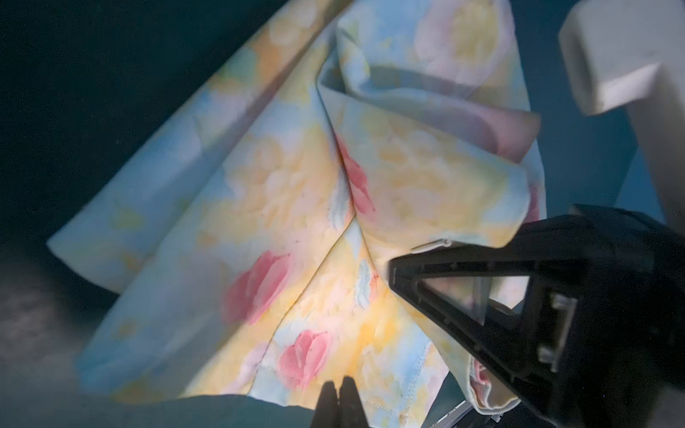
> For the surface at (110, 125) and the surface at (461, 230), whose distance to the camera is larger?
The surface at (461, 230)
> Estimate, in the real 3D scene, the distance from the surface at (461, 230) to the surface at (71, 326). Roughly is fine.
Around 0.13 m
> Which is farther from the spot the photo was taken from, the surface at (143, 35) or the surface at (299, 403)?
The surface at (299, 403)
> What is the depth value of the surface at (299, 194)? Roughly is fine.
Around 0.11 m
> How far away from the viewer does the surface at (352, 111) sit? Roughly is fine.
Around 0.10 m
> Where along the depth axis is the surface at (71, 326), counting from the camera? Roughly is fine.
Around 0.09 m
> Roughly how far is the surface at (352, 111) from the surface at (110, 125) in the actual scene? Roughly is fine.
Around 0.07 m
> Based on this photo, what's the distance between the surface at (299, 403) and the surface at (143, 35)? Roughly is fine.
Around 0.16 m
